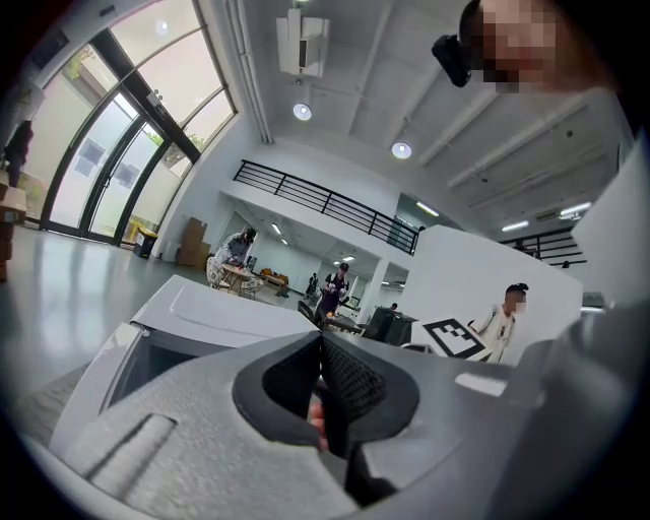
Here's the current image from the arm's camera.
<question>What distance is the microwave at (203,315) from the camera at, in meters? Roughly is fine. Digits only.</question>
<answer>0.24</answer>
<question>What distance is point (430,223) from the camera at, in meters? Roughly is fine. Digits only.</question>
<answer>4.33</answer>
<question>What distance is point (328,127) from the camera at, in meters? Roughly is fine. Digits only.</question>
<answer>3.81</answer>
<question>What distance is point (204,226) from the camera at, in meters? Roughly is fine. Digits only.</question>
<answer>3.27</answer>
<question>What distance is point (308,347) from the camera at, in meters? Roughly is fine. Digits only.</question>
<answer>0.09</answer>
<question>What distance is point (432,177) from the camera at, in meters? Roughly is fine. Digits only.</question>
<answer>4.04</answer>
